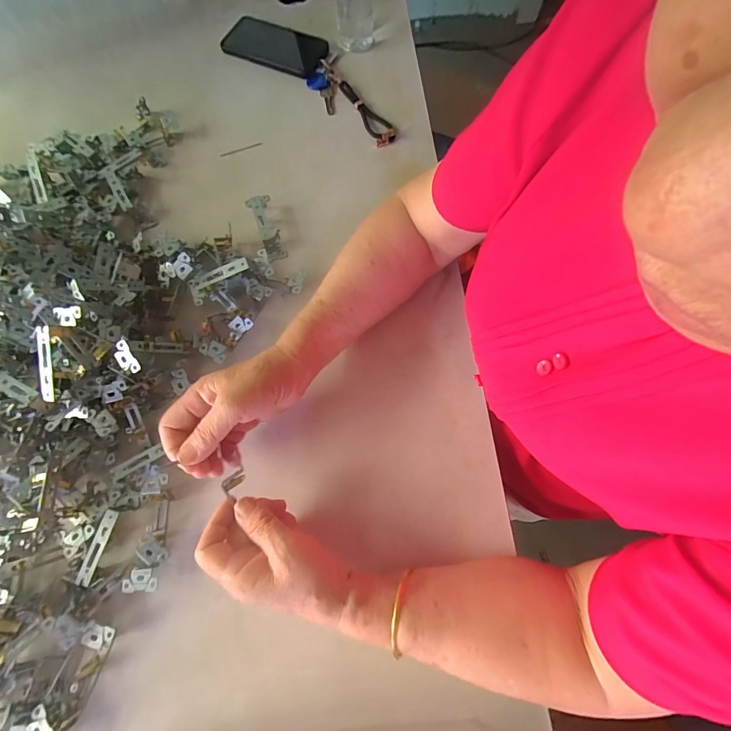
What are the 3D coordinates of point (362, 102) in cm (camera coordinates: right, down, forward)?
(-0.4, -40.2, 52.7)

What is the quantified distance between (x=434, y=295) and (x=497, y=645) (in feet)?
1.141

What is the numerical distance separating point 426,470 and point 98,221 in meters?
0.507

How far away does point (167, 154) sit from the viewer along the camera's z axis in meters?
0.508

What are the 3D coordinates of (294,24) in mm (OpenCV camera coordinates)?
(-136, -650, 659)

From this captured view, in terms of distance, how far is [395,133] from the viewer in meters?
0.504

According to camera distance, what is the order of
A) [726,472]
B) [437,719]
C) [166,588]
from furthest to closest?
[166,588], [437,719], [726,472]

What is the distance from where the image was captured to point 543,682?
25.9 cm

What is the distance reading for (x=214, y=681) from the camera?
32.6 centimetres

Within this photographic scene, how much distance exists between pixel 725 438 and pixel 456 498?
229mm

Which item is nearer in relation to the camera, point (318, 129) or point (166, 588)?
point (166, 588)

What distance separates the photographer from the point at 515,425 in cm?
29.1

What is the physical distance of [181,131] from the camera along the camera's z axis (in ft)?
1.680

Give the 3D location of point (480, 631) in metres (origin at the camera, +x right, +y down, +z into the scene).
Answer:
(0.092, 0.212, 0.276)

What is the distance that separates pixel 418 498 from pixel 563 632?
15.2 centimetres

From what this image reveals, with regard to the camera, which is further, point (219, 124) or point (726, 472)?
point (219, 124)

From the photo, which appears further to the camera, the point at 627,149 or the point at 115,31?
the point at 115,31

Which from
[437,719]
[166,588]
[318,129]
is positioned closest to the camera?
[437,719]

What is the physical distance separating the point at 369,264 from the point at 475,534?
0.969 feet

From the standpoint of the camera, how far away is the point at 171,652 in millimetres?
334

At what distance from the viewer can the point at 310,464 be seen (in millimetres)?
377

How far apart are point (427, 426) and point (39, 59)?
0.808m

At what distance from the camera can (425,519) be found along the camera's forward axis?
35.8 cm
